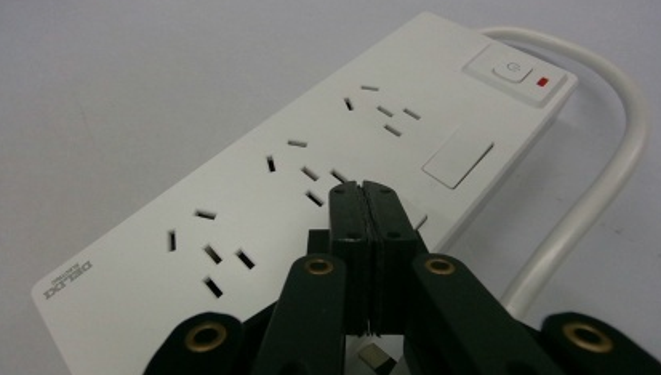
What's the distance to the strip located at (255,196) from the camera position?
12.3 centimeters
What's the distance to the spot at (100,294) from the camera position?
10.5 centimeters
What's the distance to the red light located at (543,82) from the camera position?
14.9 centimeters
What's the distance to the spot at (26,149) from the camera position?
17.1 centimeters
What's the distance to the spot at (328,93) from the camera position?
15.2 centimeters
